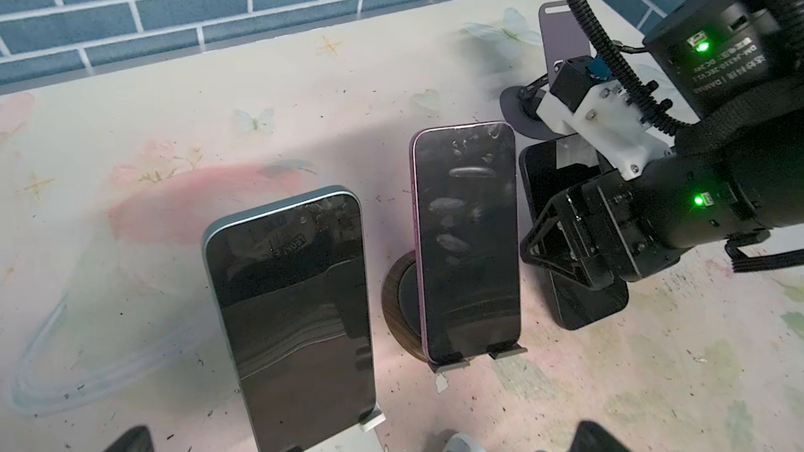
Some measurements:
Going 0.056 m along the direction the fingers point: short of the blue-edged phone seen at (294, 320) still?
yes
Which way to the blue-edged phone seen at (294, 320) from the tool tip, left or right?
left
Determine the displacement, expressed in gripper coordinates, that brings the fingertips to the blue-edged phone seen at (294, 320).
0.031 m left, 0.053 m down, 0.089 m forward
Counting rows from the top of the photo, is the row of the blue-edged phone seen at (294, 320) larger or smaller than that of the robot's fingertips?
smaller
